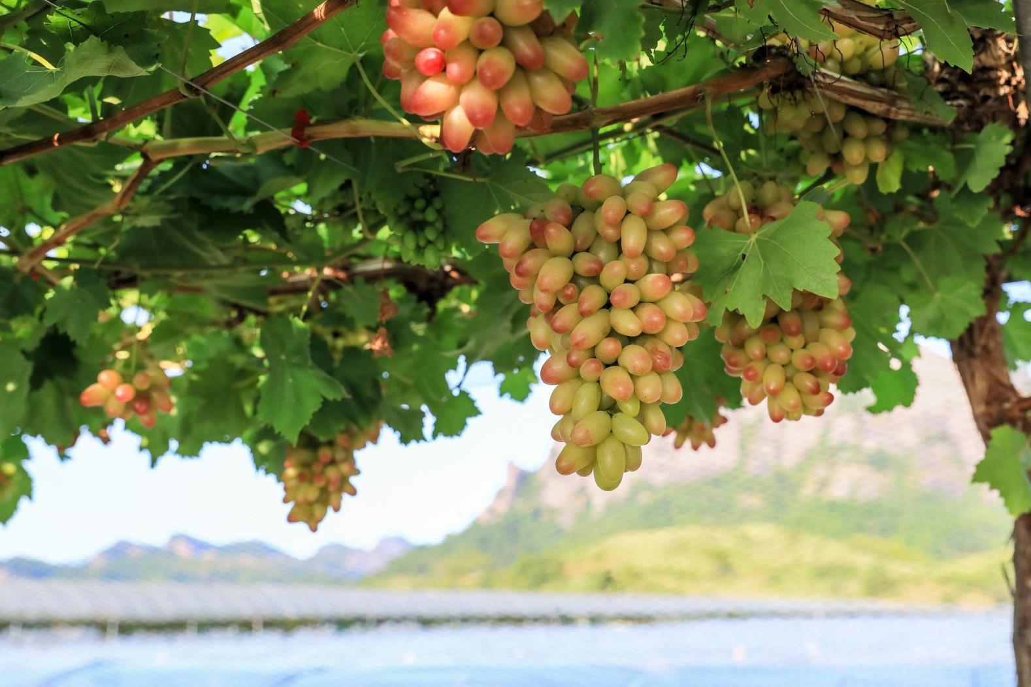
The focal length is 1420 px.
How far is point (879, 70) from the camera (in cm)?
133.0
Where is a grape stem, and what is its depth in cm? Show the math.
Pixel: (724, 155)
Opposite edges: (705, 93), (749, 223)
Size in the image = √((749 - 705)² + (223 - 93)²) = 137 px
True size ≈ 11.0 cm
Distance = focal length × true size / size in the image = 1420 × 11.0 / 137 = 114.0 cm
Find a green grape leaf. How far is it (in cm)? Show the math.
Pixel: (767, 264)
Opposite edges: (696, 282), (836, 246)
Size in the image = √((836 - 696)² + (282 - 246)²) = 145 px
True size ≈ 11.7 cm
Distance = focal length × true size / size in the image = 1420 × 11.7 / 145 = 114.6 cm
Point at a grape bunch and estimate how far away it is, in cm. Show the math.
Pixel: (606, 310)
Opposite edges: (600, 174), (615, 486)
Size in the image = √((615 - 600)² + (486 - 174)²) = 312 px
True size ≈ 22.1 cm
Distance = focal length × true size / size in the image = 1420 × 22.1 / 312 = 100.6 cm
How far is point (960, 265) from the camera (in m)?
1.647
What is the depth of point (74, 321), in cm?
170.7
